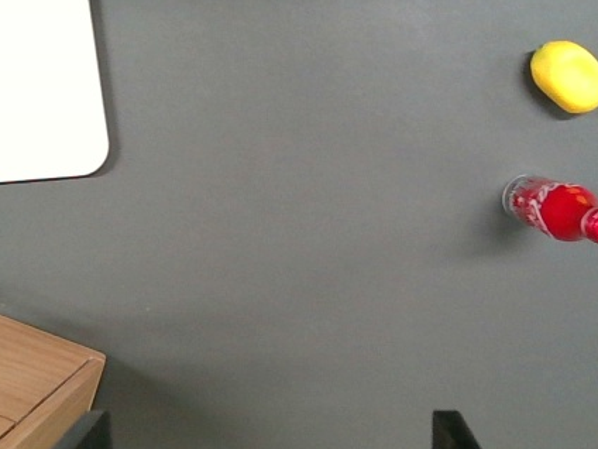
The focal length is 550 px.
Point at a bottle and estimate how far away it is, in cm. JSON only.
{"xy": [562, 209], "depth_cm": 46.1}
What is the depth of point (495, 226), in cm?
60.0
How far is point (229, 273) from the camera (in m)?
0.615
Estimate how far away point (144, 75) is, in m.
0.579
